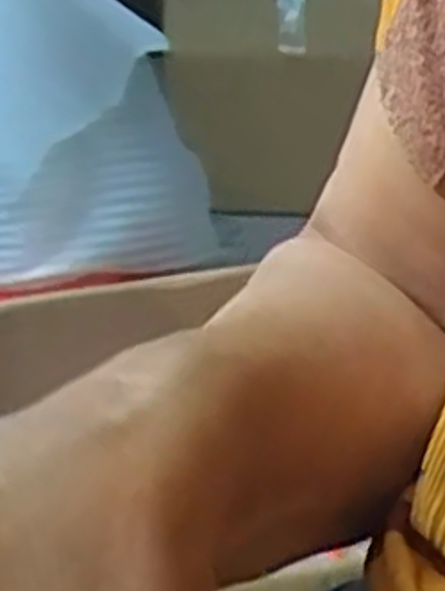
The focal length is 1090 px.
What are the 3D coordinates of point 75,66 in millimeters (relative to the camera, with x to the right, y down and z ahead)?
(-135, -212, 1019)

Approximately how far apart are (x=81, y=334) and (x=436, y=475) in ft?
2.492

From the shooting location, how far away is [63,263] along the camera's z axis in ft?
3.516

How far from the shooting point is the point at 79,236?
1.070 m

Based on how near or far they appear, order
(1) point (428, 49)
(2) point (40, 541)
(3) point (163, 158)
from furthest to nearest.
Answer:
(3) point (163, 158)
(1) point (428, 49)
(2) point (40, 541)

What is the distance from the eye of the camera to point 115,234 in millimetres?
1084

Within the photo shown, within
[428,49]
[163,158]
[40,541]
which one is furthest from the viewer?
[163,158]

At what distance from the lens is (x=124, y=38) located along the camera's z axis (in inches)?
39.97

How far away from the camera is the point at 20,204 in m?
1.025

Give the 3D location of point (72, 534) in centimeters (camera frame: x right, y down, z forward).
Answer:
(-2.0, 3.1, 14.4)

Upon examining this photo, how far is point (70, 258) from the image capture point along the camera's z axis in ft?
3.522

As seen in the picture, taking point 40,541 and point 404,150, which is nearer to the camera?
point 40,541

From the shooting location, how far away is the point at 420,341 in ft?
1.064

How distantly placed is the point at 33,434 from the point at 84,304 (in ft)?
2.759

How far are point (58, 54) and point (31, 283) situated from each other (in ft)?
0.713

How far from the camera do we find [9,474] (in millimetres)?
151

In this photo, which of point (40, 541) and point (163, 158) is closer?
point (40, 541)

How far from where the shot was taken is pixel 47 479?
0.151 metres

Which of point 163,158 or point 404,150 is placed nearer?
point 404,150

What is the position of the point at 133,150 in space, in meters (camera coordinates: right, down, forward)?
(-0.085, -0.139, 1.053)

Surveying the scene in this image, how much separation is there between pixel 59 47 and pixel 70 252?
0.195 m

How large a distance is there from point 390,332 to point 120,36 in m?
0.757

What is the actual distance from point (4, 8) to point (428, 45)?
0.783 meters
